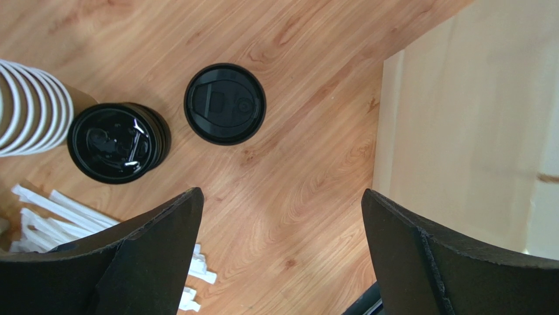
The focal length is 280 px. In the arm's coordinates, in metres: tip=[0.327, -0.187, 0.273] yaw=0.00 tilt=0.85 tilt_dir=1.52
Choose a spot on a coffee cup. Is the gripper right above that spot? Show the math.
Coffee cup: at (36, 111)
Where the gripper would land: (273, 168)
Gap right in the picture ≈ -0.217 m
Gap up in the picture ≈ 0.059 m
Picture right, in the arm's axes = (cos(yaw), sin(yaw)) = (cos(0.00), sin(0.00)) = (1.000, 0.000)
Picture up, in the arm's axes = (-sin(yaw), cos(yaw)) = (0.000, 1.000)
Move = gap right × picture right + gap up × picture up = -0.217 × (1.000, 0.000) + 0.059 × (0.000, 1.000) = (-0.217, 0.059) m
Goal = tip + move = (0.327, -0.187) + (-0.217, 0.059) = (0.110, -0.128) m
Length of the move = √((-0.217)² + 0.059²) = 0.225 m
Lined up (within 0.02 m)? 0.225 ≥ 0.02, so no
